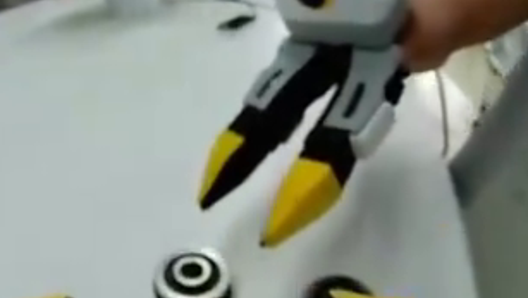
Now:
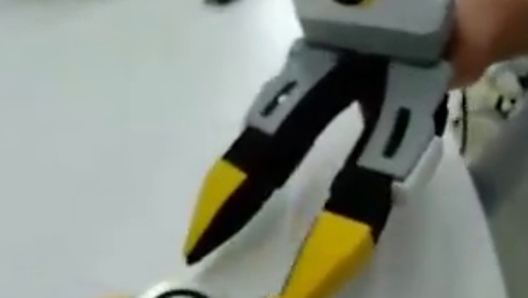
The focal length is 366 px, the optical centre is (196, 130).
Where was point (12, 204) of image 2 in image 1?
[63, 202]
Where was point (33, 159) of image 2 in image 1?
[77, 168]
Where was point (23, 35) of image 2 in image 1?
[56, 65]
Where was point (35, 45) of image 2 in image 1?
[68, 74]
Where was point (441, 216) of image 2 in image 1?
[414, 202]
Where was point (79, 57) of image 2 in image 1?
[109, 84]
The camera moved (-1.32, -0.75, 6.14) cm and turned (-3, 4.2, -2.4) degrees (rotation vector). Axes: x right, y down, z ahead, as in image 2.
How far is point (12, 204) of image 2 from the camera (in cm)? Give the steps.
Match in image 1: (63, 202)
Lens distortion: too large to triangulate
Estimated depth ≈ 19.7 cm
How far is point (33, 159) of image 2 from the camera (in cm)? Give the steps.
Match in image 1: (77, 168)
Lens distortion: too large to triangulate
Estimated depth ≈ 23.3 cm
